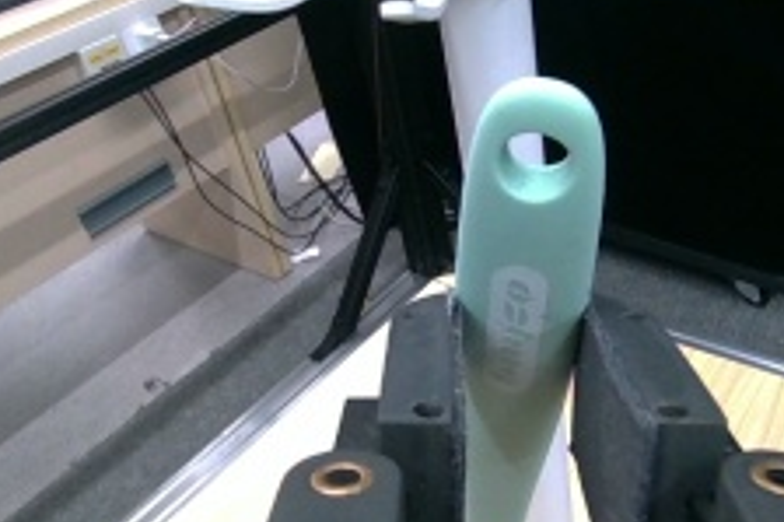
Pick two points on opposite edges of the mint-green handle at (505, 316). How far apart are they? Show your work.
Real size ≈ 1.6 cm
Endpoints: (463, 312), (578, 325)
Size in pixels = √((578 − 463)² + (325 − 312)²) = 116 px
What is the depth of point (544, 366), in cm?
11.3
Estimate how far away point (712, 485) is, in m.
0.077
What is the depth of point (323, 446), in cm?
60.8
